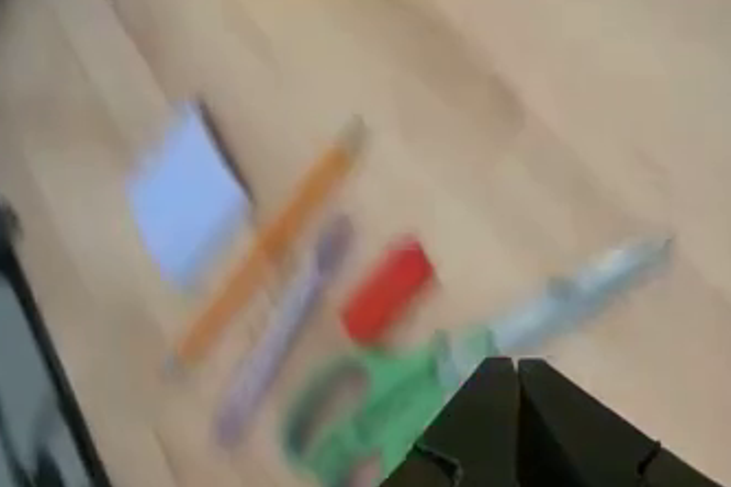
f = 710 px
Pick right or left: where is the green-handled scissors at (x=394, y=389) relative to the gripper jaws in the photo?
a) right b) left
b) left
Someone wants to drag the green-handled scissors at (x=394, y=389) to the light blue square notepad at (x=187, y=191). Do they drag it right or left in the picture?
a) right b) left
b) left
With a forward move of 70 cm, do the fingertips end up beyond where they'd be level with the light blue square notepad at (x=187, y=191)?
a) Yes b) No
a) Yes
